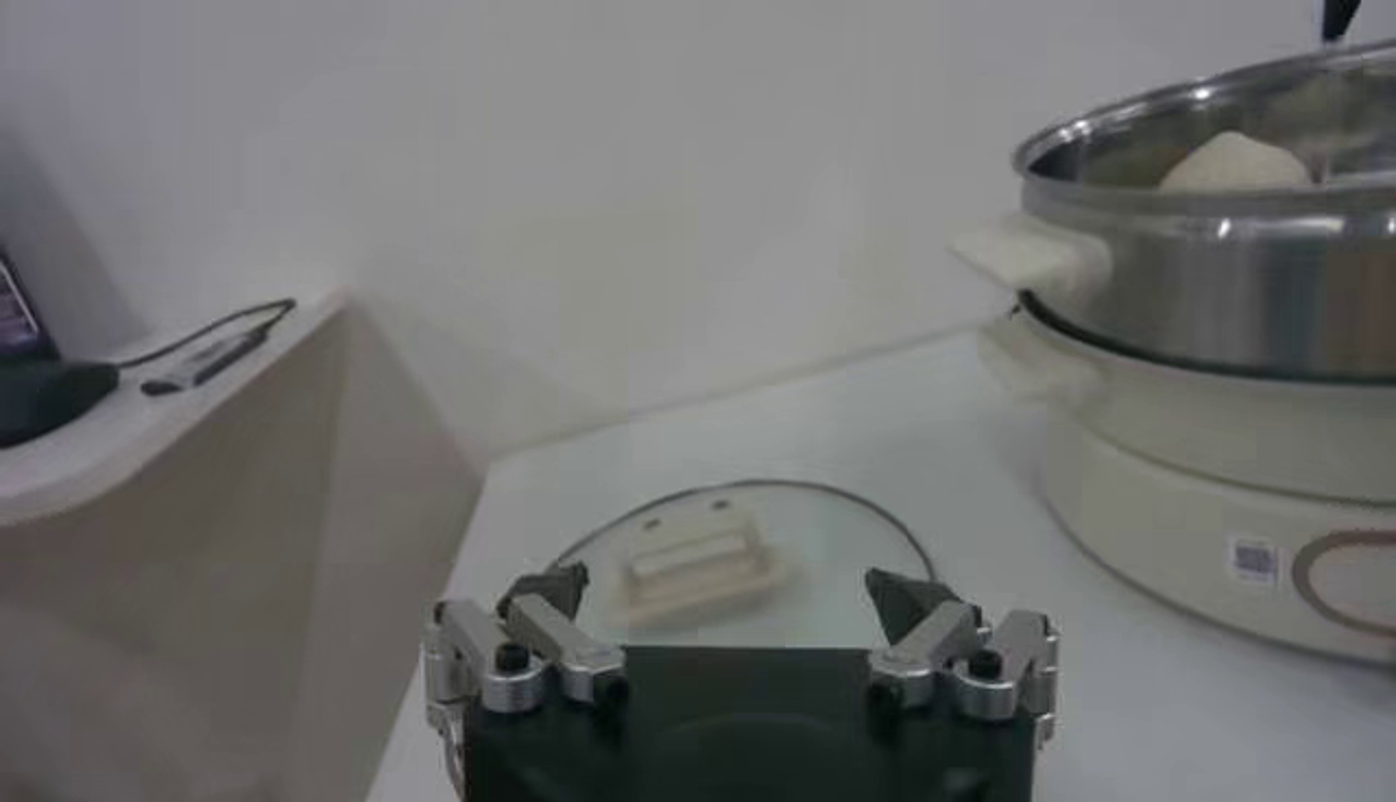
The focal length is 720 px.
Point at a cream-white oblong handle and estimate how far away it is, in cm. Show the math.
Pixel: (1026, 251)
Endpoints: (951, 245), (1108, 259)
Span in the image = sqrt((1108 - 951)^2 + (259 - 245)^2) = 158 px
Actual span: about 7.7 cm
Distance = focal length * actual span / span in the image = 720 * 7.7 / 158 = 35.1 cm
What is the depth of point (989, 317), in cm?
71.2
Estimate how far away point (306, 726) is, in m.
0.894
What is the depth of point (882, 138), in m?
0.637
